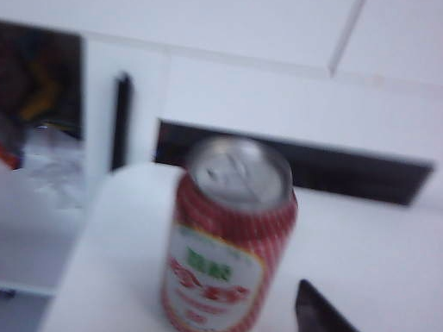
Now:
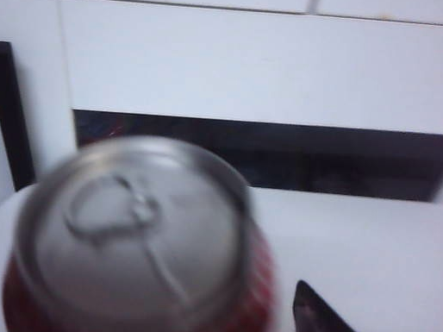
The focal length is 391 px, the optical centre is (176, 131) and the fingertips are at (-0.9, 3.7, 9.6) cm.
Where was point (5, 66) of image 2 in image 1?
[125, 88]
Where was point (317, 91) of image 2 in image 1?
[327, 122]
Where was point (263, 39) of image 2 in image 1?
[295, 85]
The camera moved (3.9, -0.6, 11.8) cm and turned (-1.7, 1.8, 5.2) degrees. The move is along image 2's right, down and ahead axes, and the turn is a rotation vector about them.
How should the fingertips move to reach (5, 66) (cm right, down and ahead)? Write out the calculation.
Match in image 1: (125, 88)
Lens distortion: small
Without the rotation = (125, 88) rotated by (1.7, -1.8, -5.2) degrees = (108, 81)
Parallax in x = 108 − 5 = 103 px
Pixels from centre = 108 − 176 = -68 px
Depth = (focal length × move right − pixels from centre × move ahead) ÷ parallax = (391 × 3.9 − (-68) × 11.8) ÷ 103 = (1524.9 − (-802.4)) ÷ 103 = 2327.3 ÷ 103 = 22.6 cm
Right of the camera = (x − centre x) × depth ÷ focal length = (5 − 176) × 22.6 ÷ 391 = -9.9 cm
Down from the camera = (y − centre y) × depth ÷ focal length = (66 − 131) × 22.6 ÷ 391 = -3.8 cm
Offset = (right, down, depth) − fingertips = (-9.9, -3.8, 22.6) − (-0.9, 3.7, 9.6) = (-9.0, -7.5, 13.0) cm
Would the fingertips close on that exact spot? no
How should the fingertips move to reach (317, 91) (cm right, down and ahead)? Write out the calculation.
Match in image 1: (327, 122)
Lens distortion: small
Without the rotation = (327, 122) rotated by (1.7, -1.8, -5.2) degrees = (311, 98)
Parallax in y = 98 − 91 = 7 px, too small to triangulate
Depth by eye ≈ 24.8 cm
Right of the camera = (x − centre x) × depth ÷ focal length = (317 − 176) × 24.8 ÷ 391 = 8.9 cm
Down from the camera = (y − centre y) × depth ÷ focal length = (91 − 131) × 24.8 ÷ 391 = -2.5 cm
Offset = (right, down, depth) − fingertips = (8.9, -2.5, 24.8) − (-0.9, 3.7, 9.6) = (9.8, -6.2, 15.2) cm
Would the fingertips close on that exact spot? no
